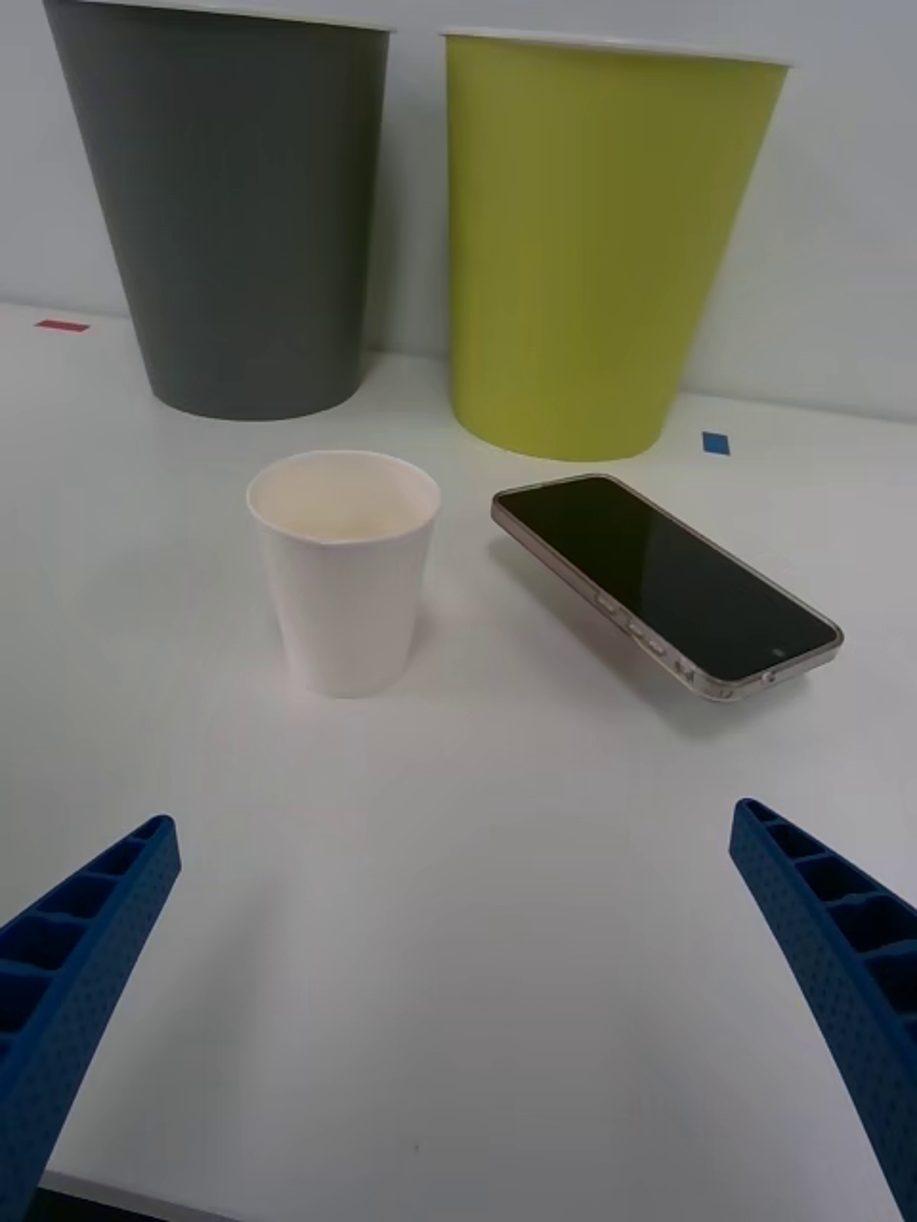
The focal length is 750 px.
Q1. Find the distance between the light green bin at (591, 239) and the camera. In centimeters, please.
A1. Approximately 42 cm

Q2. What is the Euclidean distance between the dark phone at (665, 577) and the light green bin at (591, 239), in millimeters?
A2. Approximately 215 mm

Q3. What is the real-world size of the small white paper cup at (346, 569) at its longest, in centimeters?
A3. Approximately 10 cm

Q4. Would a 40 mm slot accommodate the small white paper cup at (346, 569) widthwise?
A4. No

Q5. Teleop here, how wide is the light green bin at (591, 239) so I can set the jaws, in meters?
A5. Approximately 0.17 m

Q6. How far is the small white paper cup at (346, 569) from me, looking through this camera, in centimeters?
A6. Approximately 26 cm

